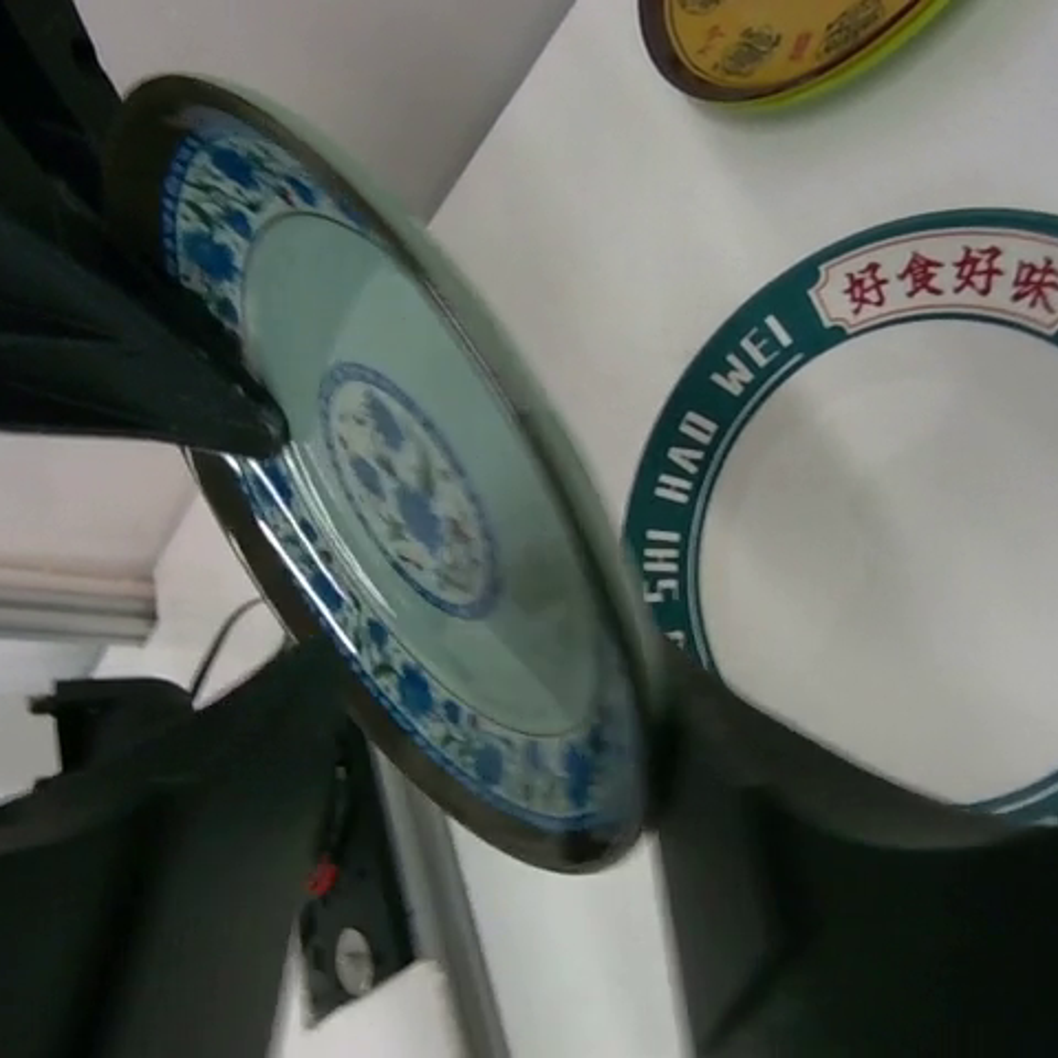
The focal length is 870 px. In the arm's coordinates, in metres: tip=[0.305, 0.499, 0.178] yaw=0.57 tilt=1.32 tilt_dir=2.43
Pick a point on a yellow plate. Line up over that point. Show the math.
Yellow plate: at (763, 54)
Spot straight below the gripper: (881, 704)
Offset right in the picture: about 0.001 m
Offset up in the picture: about 0.212 m
Picture right, in the arm's axes = (cos(yaw), sin(yaw)) = (cos(0.57), sin(0.57)) = (0.842, 0.540)
Picture up, in the arm's axes = (-sin(yaw), cos(yaw)) = (-0.540, 0.842)
Move = offset right * picture right + offset up * picture up = 0.001 * (0.842, 0.540) + 0.212 * (-0.540, 0.842) = (-0.114, 0.179) m
Goal = tip + move = (0.305, 0.499) + (-0.114, 0.179) = (0.191, 0.678) m
Distance to move = sqrt((-0.114)^2 + 0.179^2) = 0.212 m
Lined up before moving (within 0.02 m)? 0.212 >= 0.02, so no
